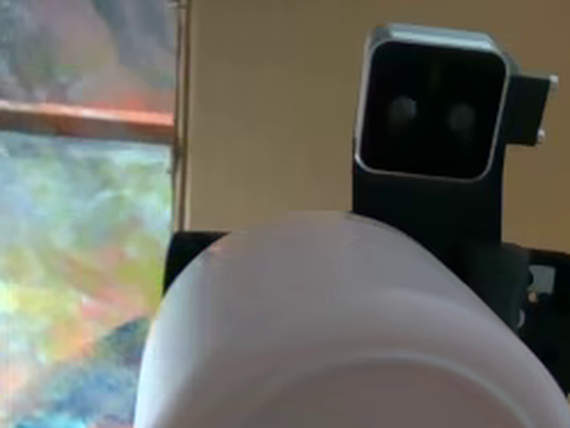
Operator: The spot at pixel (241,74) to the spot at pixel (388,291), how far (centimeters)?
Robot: 90.7 cm
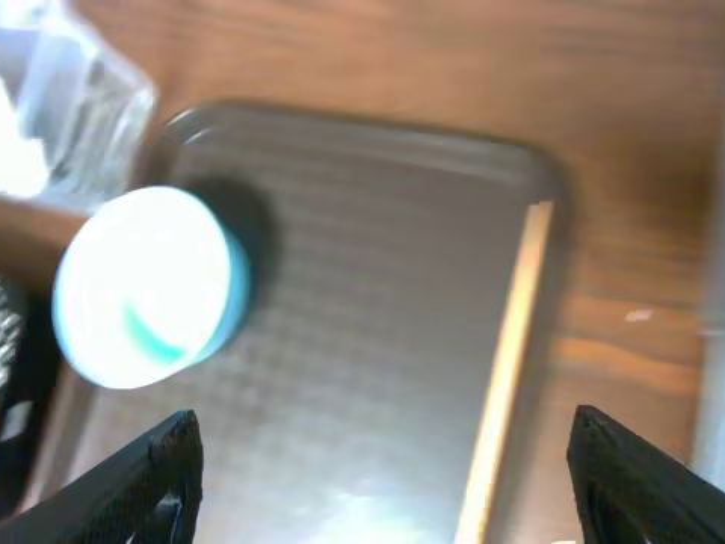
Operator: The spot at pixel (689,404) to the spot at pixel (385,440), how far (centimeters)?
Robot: 16.6 cm
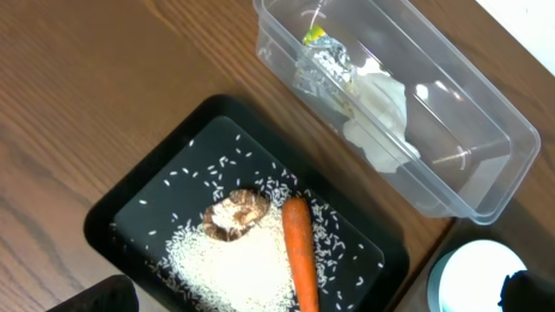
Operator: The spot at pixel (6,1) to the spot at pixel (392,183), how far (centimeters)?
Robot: 45.0 cm
